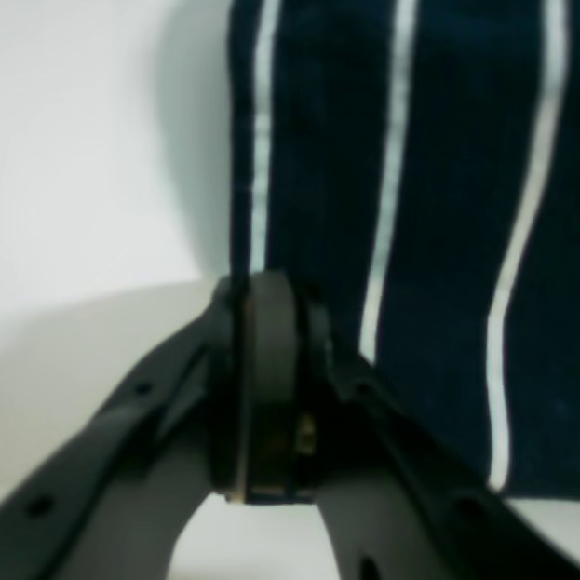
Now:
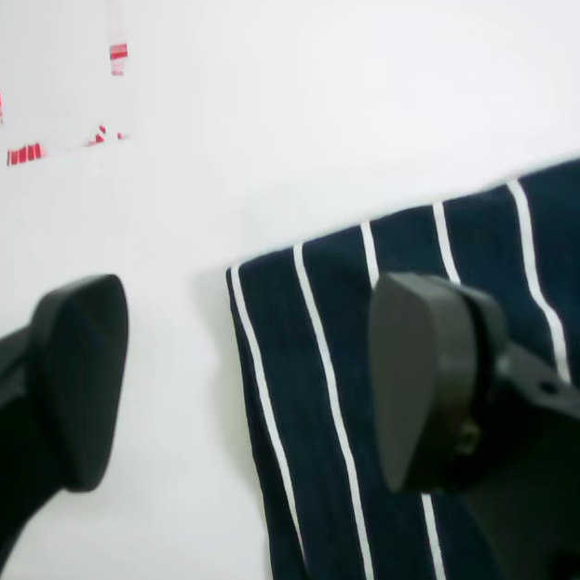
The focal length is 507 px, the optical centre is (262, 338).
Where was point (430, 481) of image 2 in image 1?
on the gripper
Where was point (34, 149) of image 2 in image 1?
out of view
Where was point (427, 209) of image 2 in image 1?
out of view
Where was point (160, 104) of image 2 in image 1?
out of view
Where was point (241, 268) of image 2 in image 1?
out of view
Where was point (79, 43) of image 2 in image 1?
out of view
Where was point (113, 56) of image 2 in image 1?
out of view
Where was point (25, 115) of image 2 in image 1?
out of view
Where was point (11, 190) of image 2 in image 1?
out of view
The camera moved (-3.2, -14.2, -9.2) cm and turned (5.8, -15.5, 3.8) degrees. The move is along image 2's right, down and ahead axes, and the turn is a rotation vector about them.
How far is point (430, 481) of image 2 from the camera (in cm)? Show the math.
Same point in image 1: it moves with the camera, so can't triangulate
Depth by eye ≈ 8.6 cm
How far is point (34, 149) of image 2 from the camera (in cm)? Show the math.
Same point in image 1: out of view, so can't triangulate
Depth by eye ≈ 24.7 cm
